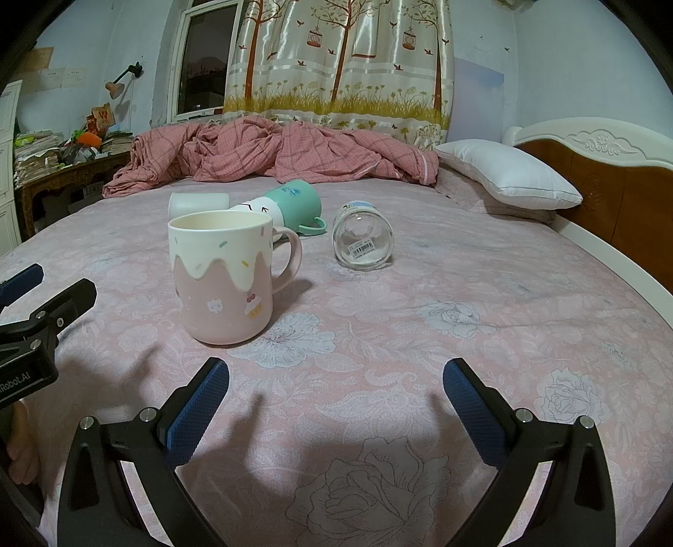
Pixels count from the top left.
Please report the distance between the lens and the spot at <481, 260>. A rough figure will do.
Approximately 40 cm.
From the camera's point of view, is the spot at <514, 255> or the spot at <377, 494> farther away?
The spot at <514, 255> is the more distant one.
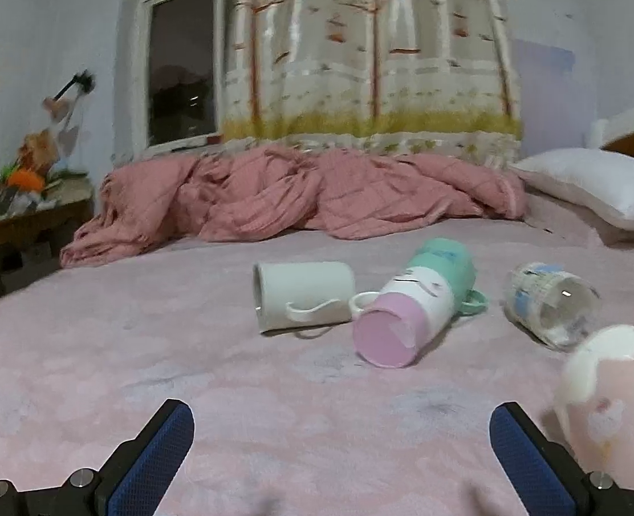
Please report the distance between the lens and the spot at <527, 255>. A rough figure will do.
Approximately 65 cm.
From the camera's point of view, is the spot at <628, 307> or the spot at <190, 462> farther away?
The spot at <628, 307> is the more distant one.
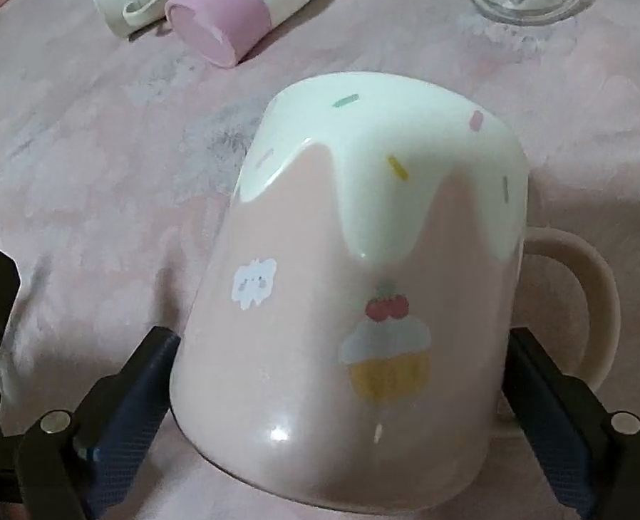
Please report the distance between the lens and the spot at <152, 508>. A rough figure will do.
Approximately 15 cm.
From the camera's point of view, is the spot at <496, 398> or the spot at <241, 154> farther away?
The spot at <241, 154> is the more distant one.
